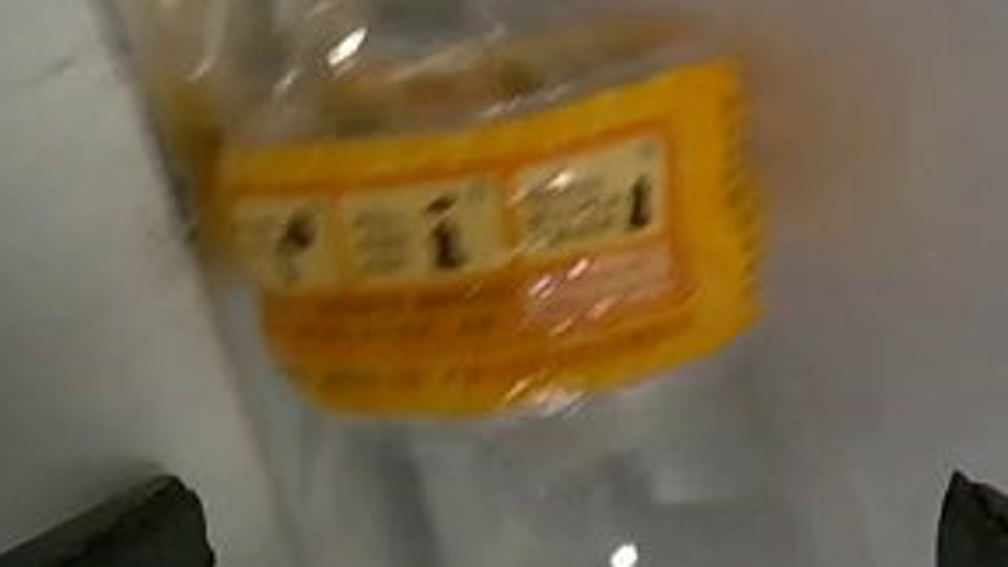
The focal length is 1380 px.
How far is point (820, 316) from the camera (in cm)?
16.6
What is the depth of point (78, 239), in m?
0.131
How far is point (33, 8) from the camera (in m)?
0.121
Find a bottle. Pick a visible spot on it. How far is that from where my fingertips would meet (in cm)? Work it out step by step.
Where the fingertips would meet: at (565, 509), depth ≈ 14.9 cm
Bottle: at (456, 75), depth ≈ 13.0 cm
Forward = object depth − fingertip depth = 13.0 − 14.9 = -1.9 cm
Right of the fingertips ≈ -1.0 cm
Down from the fingertips ≈ -4.3 cm
Total distance = √(forward² + right² + down²) = √((-1.9)² + (-1.0)² + (-4.3)²) = 4.8 cm
